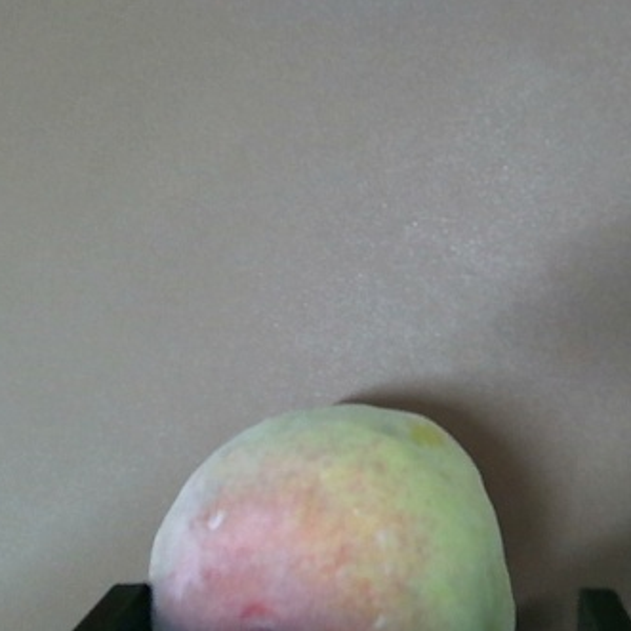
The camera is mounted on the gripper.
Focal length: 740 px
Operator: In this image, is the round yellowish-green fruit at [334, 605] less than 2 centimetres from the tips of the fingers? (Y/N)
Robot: N
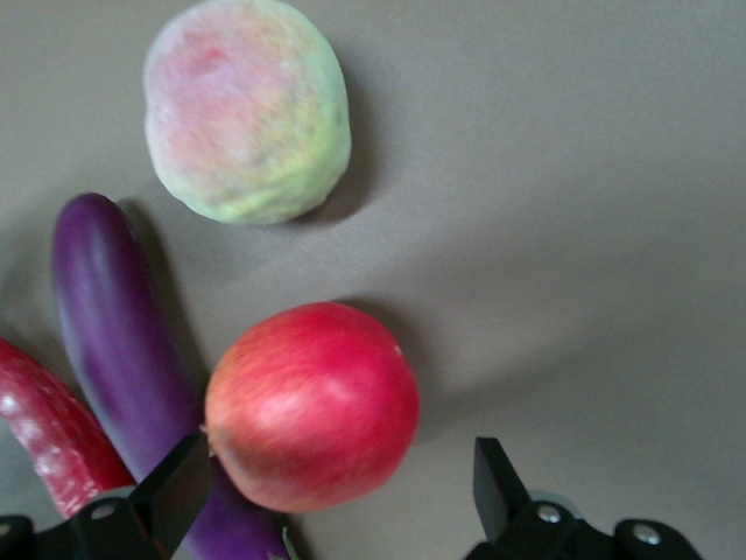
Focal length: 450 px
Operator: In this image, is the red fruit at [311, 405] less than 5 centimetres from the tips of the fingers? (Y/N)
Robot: Y
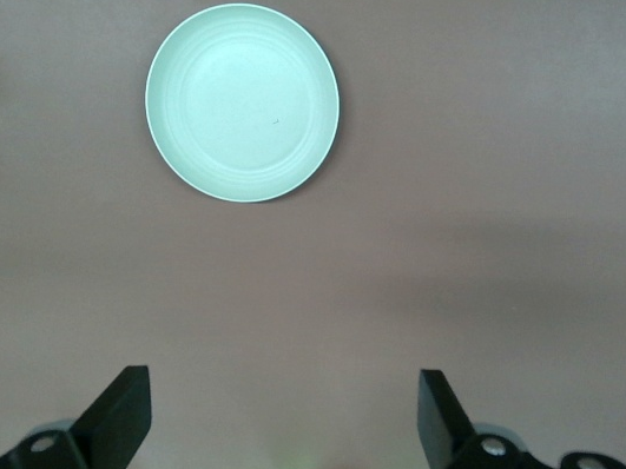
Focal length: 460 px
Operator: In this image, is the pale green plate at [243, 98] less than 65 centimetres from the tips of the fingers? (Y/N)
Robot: Y
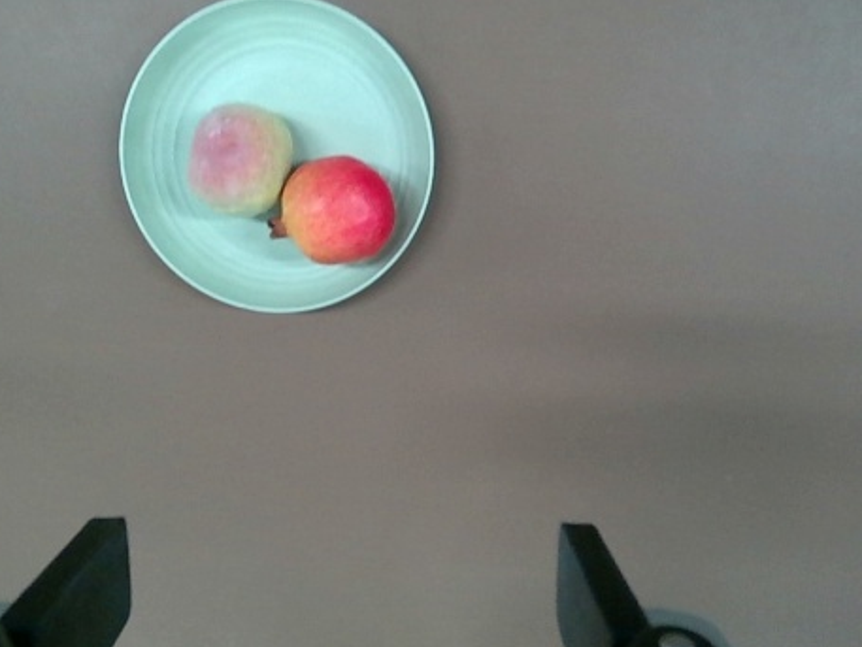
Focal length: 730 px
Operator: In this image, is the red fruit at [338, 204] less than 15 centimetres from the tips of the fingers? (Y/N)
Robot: N
